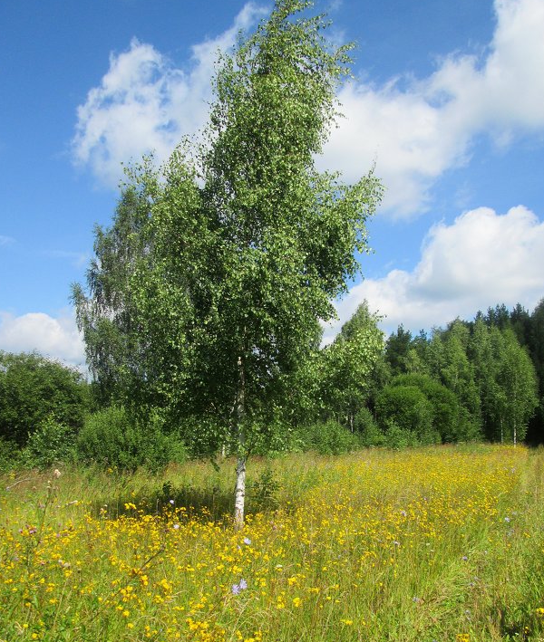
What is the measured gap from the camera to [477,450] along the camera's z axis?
25.2 meters

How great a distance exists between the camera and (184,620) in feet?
10.8

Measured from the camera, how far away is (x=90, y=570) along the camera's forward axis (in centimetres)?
435

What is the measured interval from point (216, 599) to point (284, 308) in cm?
450

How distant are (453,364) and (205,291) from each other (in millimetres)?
49312

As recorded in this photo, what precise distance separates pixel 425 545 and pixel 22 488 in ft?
28.2

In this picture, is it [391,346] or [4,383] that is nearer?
[4,383]

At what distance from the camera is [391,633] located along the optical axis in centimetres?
407

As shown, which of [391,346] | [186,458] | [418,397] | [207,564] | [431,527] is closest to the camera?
[207,564]

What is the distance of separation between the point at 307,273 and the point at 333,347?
4.52 feet

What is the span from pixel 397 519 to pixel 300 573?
7.94ft

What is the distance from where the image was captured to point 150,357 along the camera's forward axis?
26.9 feet

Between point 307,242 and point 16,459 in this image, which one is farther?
point 16,459

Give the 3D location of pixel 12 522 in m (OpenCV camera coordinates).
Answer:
(-3.59, 2.80, 6.39)

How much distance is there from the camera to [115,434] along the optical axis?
13.5m

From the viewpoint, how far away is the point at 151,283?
7.90m

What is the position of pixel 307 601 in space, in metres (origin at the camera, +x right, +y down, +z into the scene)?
(0.33, 2.59, 4.26)

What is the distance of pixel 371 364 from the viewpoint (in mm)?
8800

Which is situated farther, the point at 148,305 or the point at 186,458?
the point at 186,458

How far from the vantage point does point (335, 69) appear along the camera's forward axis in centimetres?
910

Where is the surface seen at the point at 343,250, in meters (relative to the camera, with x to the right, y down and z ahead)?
(1.26, -1.25, 8.37)

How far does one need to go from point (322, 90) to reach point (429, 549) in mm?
7979

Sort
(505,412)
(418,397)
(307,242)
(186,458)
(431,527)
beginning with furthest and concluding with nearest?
(505,412) > (418,397) > (186,458) > (307,242) > (431,527)
